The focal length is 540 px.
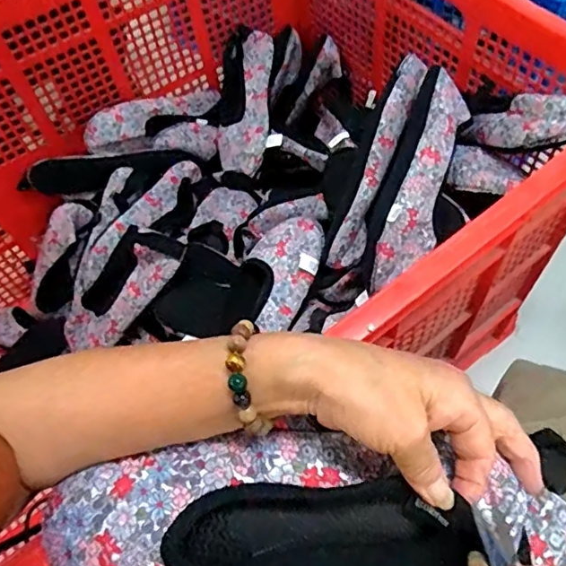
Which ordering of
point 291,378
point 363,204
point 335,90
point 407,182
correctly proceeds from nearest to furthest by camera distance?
1. point 291,378
2. point 407,182
3. point 363,204
4. point 335,90

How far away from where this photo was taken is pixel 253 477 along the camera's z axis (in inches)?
11.74

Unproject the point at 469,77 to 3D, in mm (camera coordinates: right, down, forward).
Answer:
(255, -280, 738)

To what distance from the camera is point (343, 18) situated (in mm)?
931

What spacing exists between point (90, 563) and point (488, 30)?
70.8cm

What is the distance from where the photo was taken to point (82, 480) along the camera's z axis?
308mm

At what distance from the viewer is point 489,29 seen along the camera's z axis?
67.8 centimetres

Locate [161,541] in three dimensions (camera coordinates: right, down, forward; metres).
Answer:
(-0.062, 0.131, 0.274)

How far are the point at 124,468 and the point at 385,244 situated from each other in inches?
14.14

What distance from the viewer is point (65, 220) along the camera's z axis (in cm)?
83.9

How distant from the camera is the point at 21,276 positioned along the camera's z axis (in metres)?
1.036

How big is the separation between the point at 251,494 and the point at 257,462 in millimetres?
21

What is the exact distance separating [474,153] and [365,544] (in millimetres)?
488

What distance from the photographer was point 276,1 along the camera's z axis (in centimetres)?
98.2

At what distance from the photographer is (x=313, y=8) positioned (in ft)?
3.110

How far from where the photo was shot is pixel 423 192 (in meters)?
0.586

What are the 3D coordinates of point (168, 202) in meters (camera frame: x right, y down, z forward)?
(-0.184, -0.130, 0.881)

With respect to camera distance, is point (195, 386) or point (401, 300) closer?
point (195, 386)

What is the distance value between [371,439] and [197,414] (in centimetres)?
9.5

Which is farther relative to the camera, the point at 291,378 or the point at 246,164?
the point at 246,164

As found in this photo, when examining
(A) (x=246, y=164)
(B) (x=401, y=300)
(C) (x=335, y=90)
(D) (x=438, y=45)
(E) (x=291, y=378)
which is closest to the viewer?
(E) (x=291, y=378)

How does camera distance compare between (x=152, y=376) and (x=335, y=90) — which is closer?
(x=152, y=376)

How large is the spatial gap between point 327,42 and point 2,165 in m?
0.580
